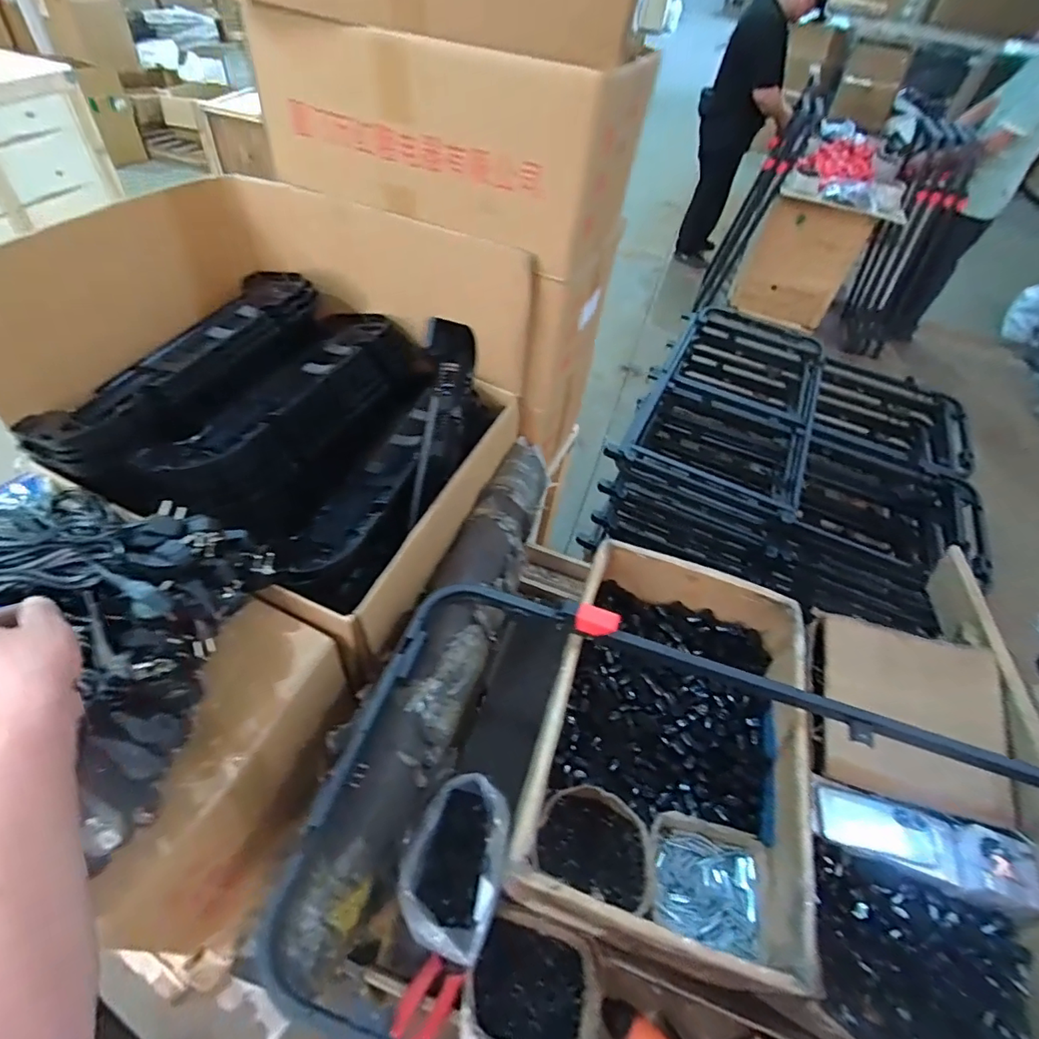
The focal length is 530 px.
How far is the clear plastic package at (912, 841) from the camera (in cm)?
72.8
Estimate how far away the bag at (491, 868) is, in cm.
69.3
